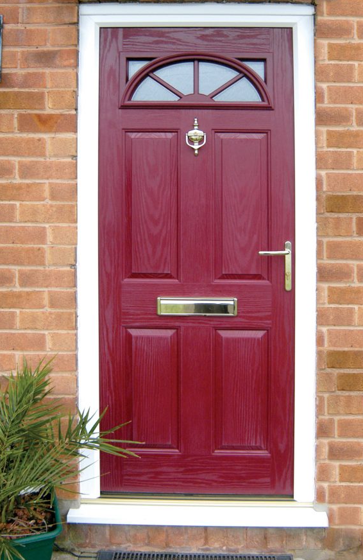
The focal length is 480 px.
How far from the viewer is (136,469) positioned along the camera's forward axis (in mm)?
2432

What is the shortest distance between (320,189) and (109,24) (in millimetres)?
1289

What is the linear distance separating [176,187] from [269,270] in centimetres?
62

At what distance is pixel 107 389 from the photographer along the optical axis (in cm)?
241

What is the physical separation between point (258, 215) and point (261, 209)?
0.04 meters

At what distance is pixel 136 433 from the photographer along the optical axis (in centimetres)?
242

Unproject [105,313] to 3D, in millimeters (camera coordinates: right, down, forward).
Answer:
(-376, 166, 2395)

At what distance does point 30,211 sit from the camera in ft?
7.55

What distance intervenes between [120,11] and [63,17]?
0.27 metres

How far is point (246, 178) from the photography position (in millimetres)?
2337

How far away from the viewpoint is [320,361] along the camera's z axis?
2.30 m

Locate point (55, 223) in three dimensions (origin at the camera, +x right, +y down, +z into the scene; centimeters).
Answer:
(-60, -27, 230)

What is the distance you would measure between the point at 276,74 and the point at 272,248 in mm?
852

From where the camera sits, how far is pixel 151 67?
2322 mm

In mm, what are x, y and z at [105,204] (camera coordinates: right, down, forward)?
(-375, -373, 2364)

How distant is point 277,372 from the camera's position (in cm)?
237

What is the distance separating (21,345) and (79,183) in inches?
32.6

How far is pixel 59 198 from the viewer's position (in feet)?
7.52
